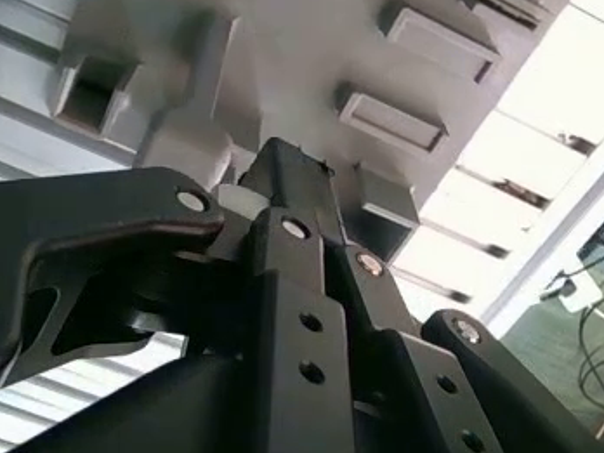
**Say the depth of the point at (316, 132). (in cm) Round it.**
37 cm

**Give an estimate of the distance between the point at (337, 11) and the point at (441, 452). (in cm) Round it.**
29 cm

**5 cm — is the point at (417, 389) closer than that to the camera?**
no

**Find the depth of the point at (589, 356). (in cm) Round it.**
159 cm

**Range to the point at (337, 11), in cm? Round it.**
34 cm

